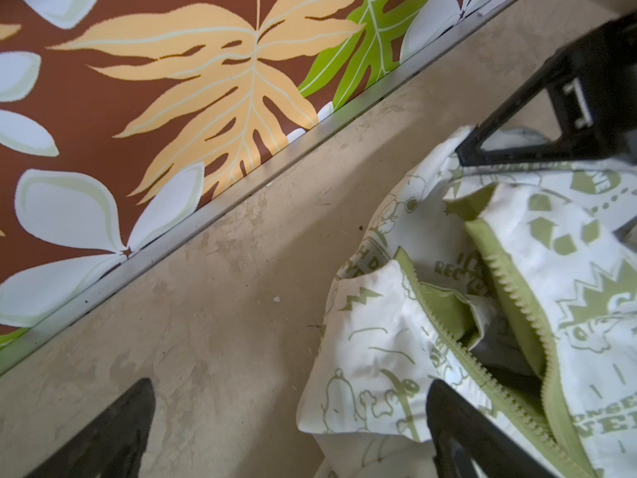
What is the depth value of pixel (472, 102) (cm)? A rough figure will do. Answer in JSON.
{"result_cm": 31}
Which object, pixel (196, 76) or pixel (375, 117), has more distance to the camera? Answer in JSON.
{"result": "pixel (375, 117)"}
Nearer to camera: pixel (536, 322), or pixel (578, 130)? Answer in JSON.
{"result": "pixel (536, 322)"}
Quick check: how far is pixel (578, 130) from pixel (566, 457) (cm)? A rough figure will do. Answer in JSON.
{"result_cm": 17}
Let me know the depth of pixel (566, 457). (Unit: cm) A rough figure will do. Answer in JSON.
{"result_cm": 14}
